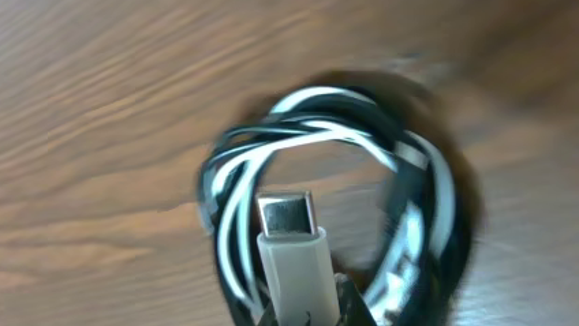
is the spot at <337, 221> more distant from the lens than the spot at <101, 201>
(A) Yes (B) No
(B) No
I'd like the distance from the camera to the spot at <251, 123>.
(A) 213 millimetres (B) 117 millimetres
(A) 213 millimetres
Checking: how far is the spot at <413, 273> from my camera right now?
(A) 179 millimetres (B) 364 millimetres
(A) 179 millimetres
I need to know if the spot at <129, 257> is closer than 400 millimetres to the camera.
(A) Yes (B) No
(A) Yes
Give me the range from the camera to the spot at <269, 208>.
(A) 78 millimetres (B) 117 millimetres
(A) 78 millimetres
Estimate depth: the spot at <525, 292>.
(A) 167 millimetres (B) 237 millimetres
(A) 167 millimetres
